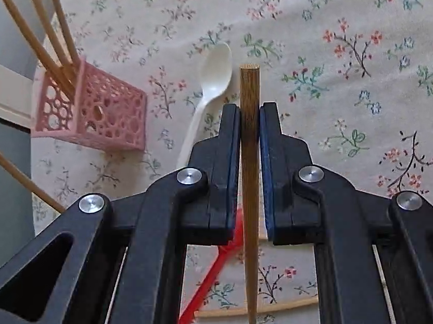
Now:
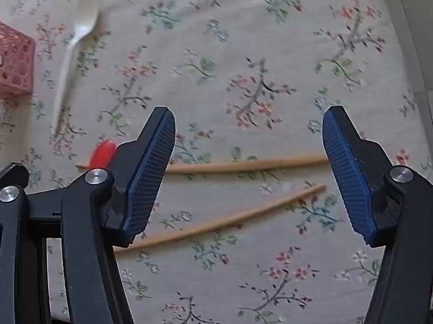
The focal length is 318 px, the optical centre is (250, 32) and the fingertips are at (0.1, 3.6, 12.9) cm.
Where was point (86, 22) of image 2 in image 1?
[217, 83]
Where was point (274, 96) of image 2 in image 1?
[424, 168]
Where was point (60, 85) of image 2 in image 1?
[184, 149]
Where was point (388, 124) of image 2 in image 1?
out of view
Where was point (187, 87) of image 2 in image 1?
[337, 160]
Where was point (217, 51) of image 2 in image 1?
[369, 124]
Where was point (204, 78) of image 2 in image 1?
[355, 150]
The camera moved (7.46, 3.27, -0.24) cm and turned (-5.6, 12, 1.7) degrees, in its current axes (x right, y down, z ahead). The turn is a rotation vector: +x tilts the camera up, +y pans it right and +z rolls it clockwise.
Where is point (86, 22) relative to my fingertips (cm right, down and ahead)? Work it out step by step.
Same point in image 1: (217, 83)
Lens distortion: too large to triangulate
Estimated depth ≈ 29.7 cm
Right of the camera ≈ -16.9 cm
Down from the camera ≈ -1.0 cm
Offset = (right, down, depth) - fingertips = (-16.9, -1.0, 29.7) - (0.1, 3.6, 12.9) = (-17.0, -4.6, 16.8) cm
Between the fingers? no
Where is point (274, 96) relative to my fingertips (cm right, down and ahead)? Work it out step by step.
Same point in image 1: (424, 168)
Lens distortion: too large to triangulate
Estimated depth ≈ 24.2 cm
Right of the camera = (x - centre x) · depth / focal length = (274 - 250) · 24.2 / 318 = 1.8 cm
Down from the camera = (y - centre y) · depth / focal length = (96 - 32) · 24.2 / 318 = 4.9 cm
Offset = (right, down, depth) - fingertips = (1.8, 4.9, 24.2) - (0.1, 3.6, 12.9) = (1.7, 1.3, 11.3) cm
Between the fingers? no
